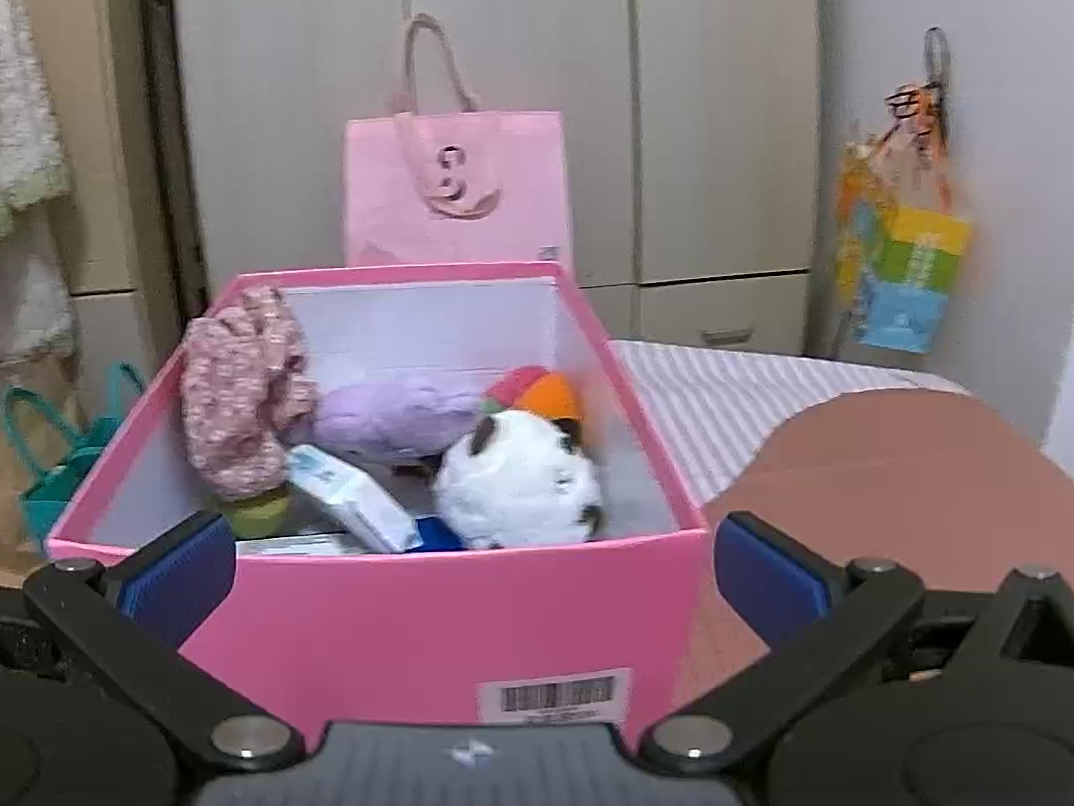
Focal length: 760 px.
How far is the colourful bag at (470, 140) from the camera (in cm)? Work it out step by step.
Real span: about 31.0 cm
Edge pixels: (345, 138), (562, 142)
Apparent span = sqrt((562 - 345)^2 + (142 - 138)^2) = 217 px
Depth = focal length * real span / apparent span = 760 * 31.0 / 217 = 108.6 cm
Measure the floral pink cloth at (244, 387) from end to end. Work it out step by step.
Real span: about 8.9 cm
Edge pixels: (227, 308), (267, 490)
Apparent span = sqrt((267 - 227)^2 + (490 - 308)^2) = 186 px
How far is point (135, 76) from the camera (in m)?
1.192
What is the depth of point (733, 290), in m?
1.263
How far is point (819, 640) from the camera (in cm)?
7.3
